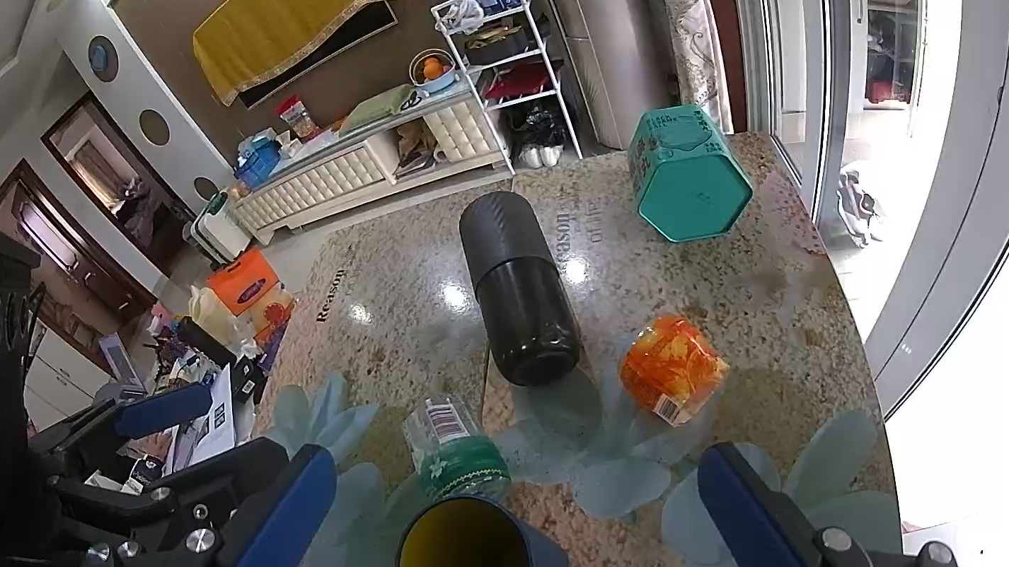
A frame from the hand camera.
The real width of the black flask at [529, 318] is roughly 2.7 inches.
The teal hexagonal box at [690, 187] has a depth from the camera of 13.3 inches.
